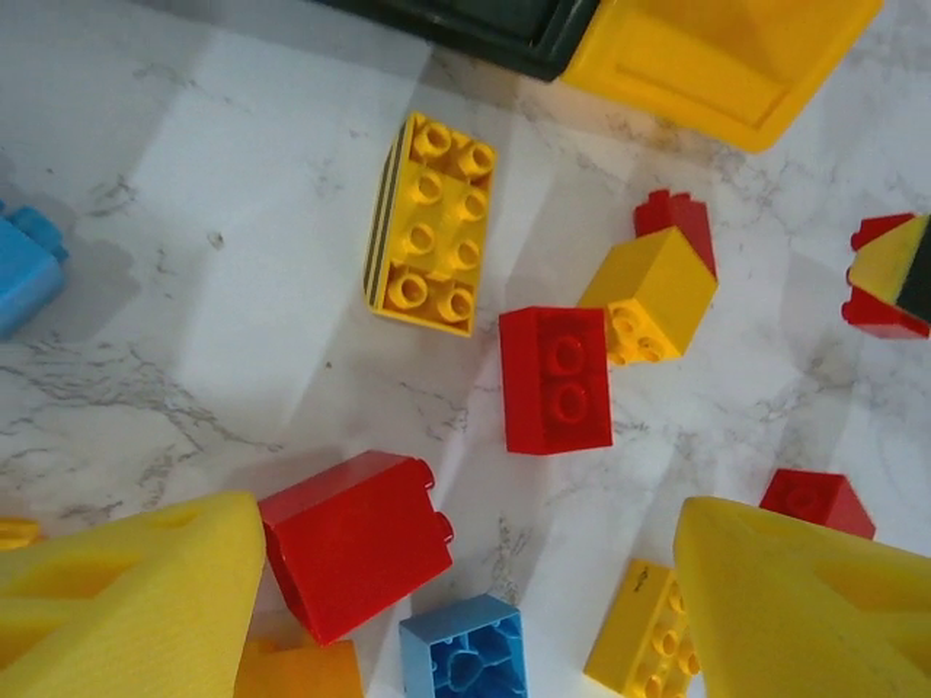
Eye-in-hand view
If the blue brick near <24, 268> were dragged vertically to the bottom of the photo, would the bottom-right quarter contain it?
no
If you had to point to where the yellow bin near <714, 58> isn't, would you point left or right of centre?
left
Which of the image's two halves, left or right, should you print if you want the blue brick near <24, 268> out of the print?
right
